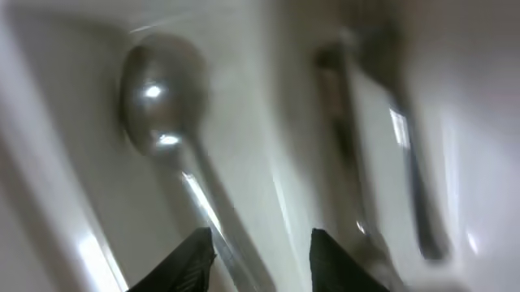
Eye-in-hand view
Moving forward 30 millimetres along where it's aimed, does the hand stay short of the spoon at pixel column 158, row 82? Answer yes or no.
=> yes
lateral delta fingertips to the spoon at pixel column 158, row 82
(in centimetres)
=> left 5.0
